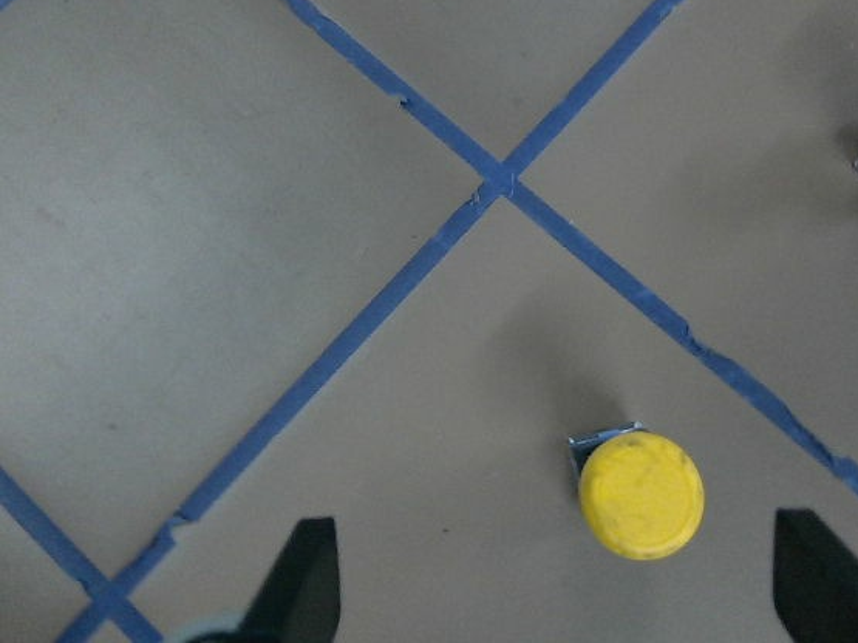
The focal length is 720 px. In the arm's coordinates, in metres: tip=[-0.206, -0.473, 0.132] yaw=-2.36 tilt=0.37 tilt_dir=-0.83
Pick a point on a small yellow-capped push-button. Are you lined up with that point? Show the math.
Small yellow-capped push-button: pixel (640, 481)
Spot straight below the gripper: (524, 498)
Error right in the picture ~ 0.037 m
Error up in the picture ~ 0.008 m
Picture right, in the arm's axes = (cos(yaw), sin(yaw)) = (cos(-2.36), sin(-2.36)) = (-0.710, -0.704)
Picture up, in the arm's axes = (-sin(yaw), cos(yaw)) = (0.704, -0.710)
Move = error right * picture right + error up * picture up = 0.037 * (-0.710, -0.704) + 0.008 * (0.704, -0.710) = (-0.021, -0.032) m
Target = tip + move = (-0.206, -0.473) + (-0.021, -0.032) = (-0.227, -0.505) m
Length of the move = sqrt((-0.021)**2 + (-0.032)**2) = 0.038 m
Lined up (within 0.02 m)? 0.038 >= 0.02, so no
